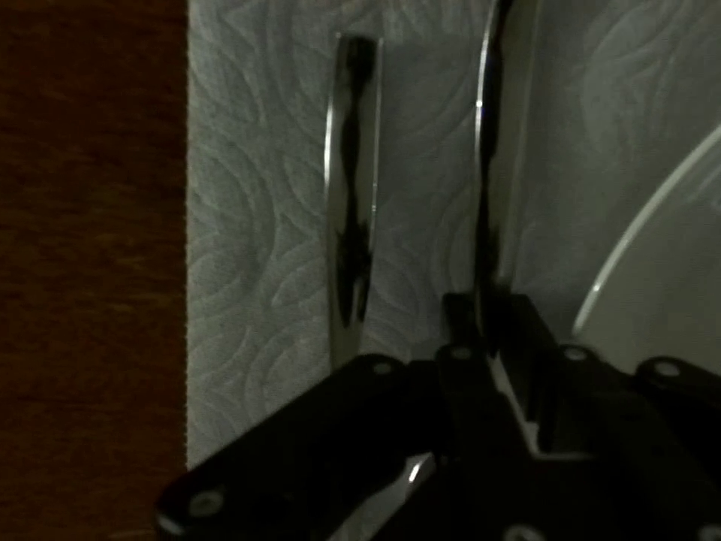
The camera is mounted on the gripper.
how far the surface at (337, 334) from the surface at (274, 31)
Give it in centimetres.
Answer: 8.6
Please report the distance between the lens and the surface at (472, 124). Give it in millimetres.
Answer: 146
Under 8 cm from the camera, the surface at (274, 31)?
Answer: No.
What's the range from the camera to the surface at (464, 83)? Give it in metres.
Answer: 0.141
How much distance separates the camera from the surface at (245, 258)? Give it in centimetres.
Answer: 15.4
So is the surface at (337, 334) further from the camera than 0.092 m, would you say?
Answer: Yes.
